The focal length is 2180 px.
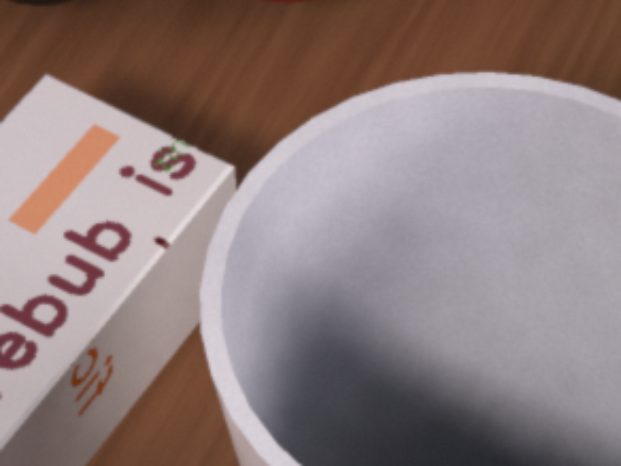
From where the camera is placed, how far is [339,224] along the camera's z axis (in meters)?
0.356

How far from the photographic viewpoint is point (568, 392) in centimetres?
38.9

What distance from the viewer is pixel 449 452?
0.411m

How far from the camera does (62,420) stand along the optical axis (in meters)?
0.410

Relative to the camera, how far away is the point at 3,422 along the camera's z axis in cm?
39.4

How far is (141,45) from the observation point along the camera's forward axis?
1.621 feet

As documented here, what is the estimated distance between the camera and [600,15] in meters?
0.498
